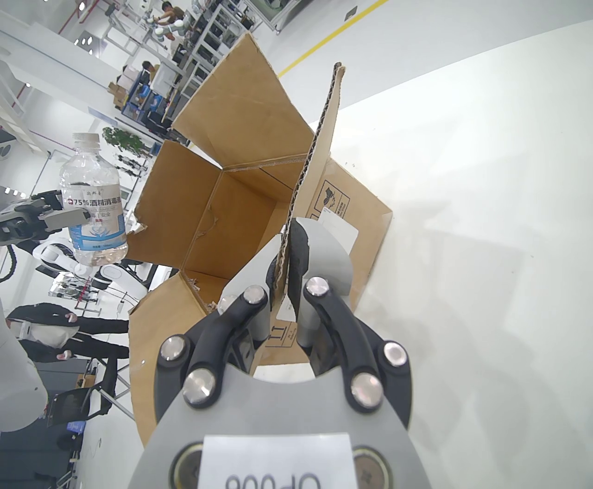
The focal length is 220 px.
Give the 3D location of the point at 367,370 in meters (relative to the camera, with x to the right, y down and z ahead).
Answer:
(0.022, 0.037, 0.061)

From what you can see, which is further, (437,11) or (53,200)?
(437,11)

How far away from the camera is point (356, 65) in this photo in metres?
1.51

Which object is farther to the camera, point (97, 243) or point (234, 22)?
point (234, 22)

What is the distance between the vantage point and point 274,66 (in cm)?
264.7

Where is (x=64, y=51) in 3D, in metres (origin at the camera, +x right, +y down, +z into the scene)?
(-4.721, -3.934, 4.052)

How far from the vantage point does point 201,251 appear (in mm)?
391

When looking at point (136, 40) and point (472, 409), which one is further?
point (136, 40)

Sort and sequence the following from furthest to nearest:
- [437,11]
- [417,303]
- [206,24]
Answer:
[206,24]
[437,11]
[417,303]

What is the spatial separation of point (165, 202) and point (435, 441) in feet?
1.49

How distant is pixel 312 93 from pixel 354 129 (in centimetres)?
169.5

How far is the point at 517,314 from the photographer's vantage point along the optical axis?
0.20 meters

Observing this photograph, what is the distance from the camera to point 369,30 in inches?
59.86

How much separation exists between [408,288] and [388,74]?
1492mm

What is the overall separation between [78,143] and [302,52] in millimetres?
2665

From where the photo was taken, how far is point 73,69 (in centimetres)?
421.6

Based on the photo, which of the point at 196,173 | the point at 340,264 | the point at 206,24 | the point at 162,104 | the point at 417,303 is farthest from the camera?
the point at 162,104

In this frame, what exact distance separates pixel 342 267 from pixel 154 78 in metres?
6.27

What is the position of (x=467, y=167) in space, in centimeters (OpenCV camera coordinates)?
(22.6, -8.9, 26.8)

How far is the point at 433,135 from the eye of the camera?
0.31 meters

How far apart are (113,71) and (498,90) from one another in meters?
7.04

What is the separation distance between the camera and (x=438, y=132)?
0.31 metres

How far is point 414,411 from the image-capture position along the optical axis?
0.755 ft
